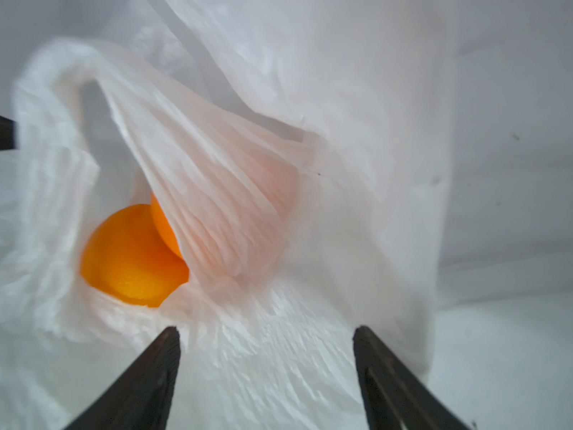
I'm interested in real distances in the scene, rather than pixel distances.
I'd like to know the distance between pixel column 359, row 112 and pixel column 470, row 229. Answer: 8.8 cm
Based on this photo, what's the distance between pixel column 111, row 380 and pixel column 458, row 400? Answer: 21.1 cm
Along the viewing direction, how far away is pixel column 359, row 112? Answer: 15.0 cm
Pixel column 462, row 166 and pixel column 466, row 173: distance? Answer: 0.4 cm
